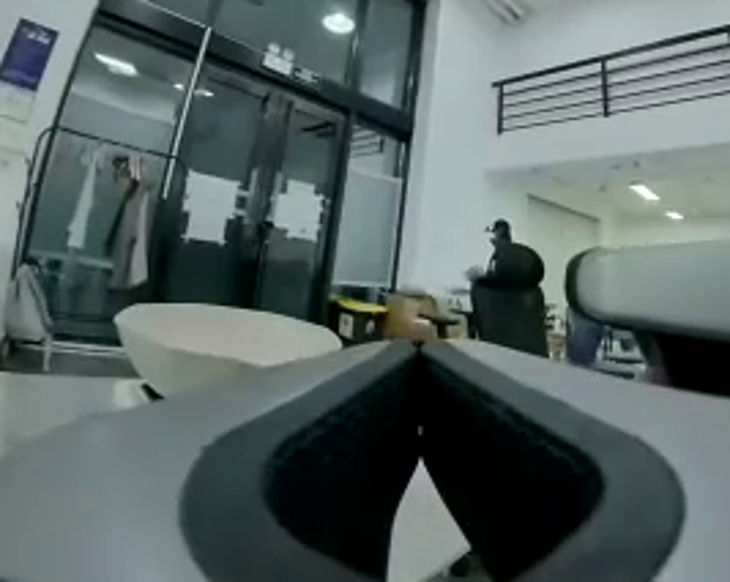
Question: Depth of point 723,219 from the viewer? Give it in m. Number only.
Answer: 5.19

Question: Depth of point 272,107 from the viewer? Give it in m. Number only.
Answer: 3.50

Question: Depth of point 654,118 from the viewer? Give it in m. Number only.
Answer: 3.39

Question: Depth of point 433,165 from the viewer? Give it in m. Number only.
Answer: 4.43

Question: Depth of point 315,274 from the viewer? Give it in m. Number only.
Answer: 4.15

